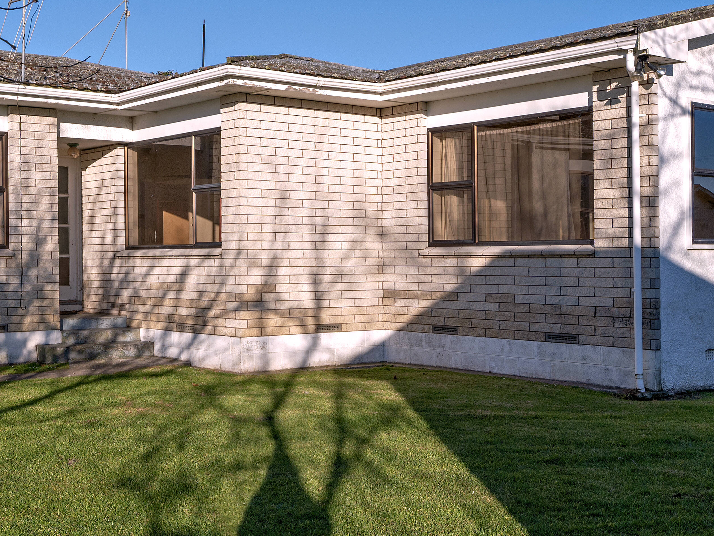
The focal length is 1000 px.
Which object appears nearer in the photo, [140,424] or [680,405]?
[140,424]

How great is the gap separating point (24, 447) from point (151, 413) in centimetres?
180

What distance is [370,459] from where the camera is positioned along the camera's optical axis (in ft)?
24.7

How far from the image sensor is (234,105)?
12.1 meters

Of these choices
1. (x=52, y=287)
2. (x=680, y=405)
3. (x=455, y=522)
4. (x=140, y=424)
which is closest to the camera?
(x=455, y=522)

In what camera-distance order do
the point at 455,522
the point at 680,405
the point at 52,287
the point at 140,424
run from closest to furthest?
the point at 455,522, the point at 140,424, the point at 680,405, the point at 52,287

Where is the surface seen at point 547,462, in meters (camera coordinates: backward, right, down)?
(-7.54, 1.33, 1.37)

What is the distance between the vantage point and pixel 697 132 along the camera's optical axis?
11642 millimetres

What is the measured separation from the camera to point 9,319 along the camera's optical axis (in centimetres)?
1277

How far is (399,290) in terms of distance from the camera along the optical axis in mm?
13433

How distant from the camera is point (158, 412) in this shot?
30.9 ft

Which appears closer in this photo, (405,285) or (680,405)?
(680,405)

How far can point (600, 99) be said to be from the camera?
11186 millimetres

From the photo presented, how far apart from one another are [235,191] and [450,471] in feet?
19.1

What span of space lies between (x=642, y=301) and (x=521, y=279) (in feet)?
5.04

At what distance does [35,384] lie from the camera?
11019mm

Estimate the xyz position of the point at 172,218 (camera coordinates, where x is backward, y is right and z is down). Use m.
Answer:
(-13.80, -2.59, -0.69)

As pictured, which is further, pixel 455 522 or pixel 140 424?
pixel 140 424

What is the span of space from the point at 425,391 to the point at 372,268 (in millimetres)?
2855

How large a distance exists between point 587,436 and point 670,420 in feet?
4.21

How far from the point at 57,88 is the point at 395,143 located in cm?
456

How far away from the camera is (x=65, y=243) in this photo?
15.3 metres

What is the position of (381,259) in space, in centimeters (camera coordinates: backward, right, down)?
(-1358, 29, -13)
